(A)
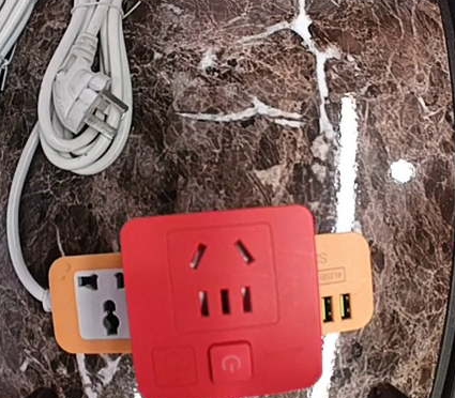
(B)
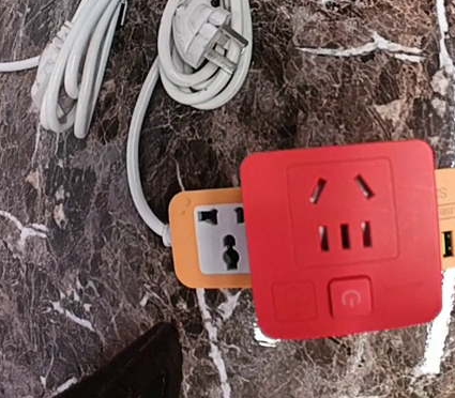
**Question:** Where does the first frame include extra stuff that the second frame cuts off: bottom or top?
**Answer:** Top

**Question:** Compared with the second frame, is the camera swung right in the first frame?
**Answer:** Yes

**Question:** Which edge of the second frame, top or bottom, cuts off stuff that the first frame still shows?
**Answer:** Top

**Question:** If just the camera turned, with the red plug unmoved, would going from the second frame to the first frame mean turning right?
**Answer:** Yes

